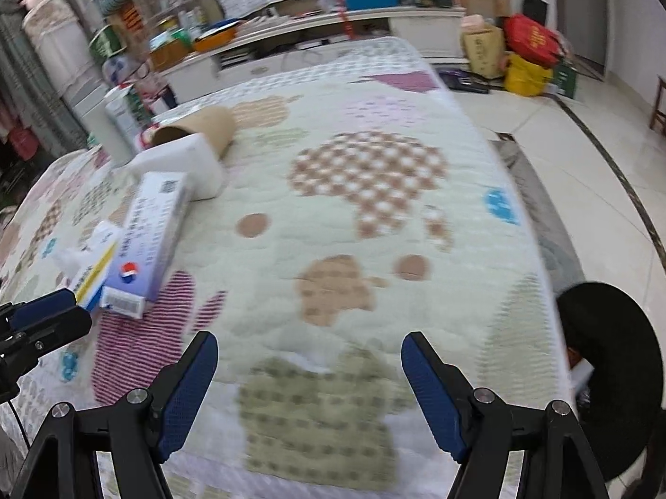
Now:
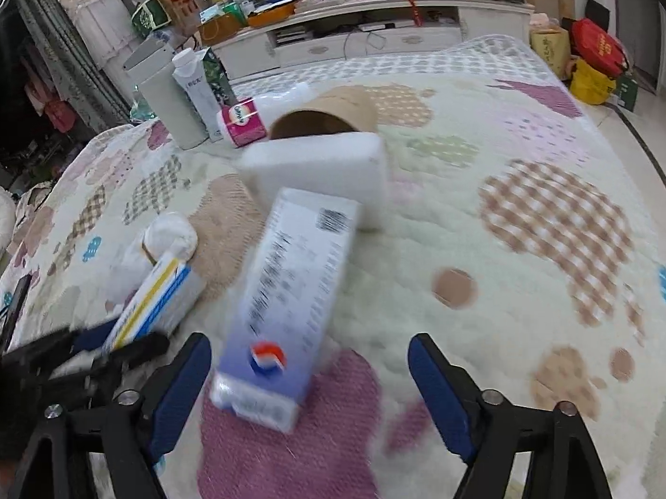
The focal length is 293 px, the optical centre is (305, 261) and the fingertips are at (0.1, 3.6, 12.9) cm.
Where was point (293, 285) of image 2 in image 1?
[145, 227]
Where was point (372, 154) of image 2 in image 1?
[191, 144]
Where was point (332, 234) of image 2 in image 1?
[168, 194]
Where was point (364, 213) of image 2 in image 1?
[194, 182]
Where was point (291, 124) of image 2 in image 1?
[159, 137]
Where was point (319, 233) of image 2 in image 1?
[161, 195]
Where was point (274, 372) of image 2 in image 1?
[131, 281]
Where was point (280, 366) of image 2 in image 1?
[134, 276]
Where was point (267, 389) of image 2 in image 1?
[128, 292]
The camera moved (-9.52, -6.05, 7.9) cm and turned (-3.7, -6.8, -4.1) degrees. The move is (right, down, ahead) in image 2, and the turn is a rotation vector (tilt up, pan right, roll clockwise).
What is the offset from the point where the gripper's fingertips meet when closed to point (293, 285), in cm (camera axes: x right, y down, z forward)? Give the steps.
Match in image 1: (145, 227)
Lens distortion: too large to triangulate
Depth ≈ 14.4 cm
Right of the camera = (x - centre x) * depth / focal length = (293 - 305) * 14.4 / 293 = -0.6 cm
Down from the camera = (y - centre y) * depth / focal length = (285 - 261) * 14.4 / 293 = 1.2 cm
Offset = (right, down, depth) - fingertips = (-0.6, 1.2, 14.4) - (0.1, 3.6, 12.9) = (-0.7, -2.4, 1.5) cm
Between the fingers? no
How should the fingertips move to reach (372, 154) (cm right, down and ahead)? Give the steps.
Match in image 1: (191, 144)
Lens distortion: too large to triangulate
Depth ≈ 13.9 cm
Right of the camera ≈ 3.4 cm
Down from the camera ≈ -5.4 cm
Offset = (right, down, depth) - fingertips = (3.4, -5.4, 13.9) - (0.1, 3.6, 12.9) = (3.3, -9.0, 1.0) cm
Between the fingers? no
